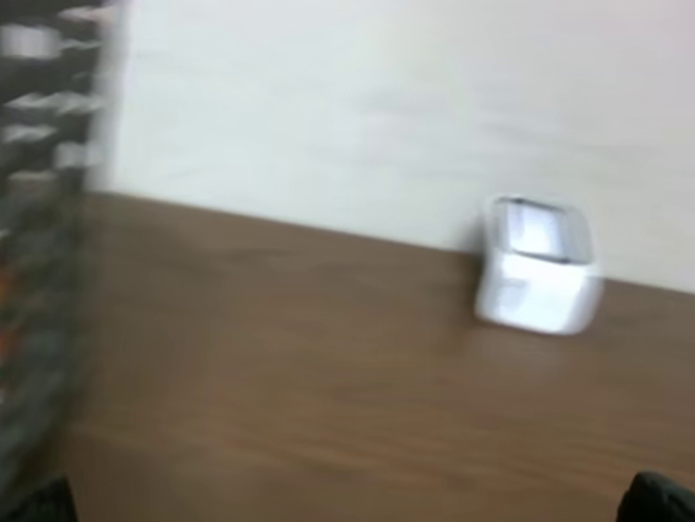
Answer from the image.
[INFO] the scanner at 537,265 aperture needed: 10.4 cm
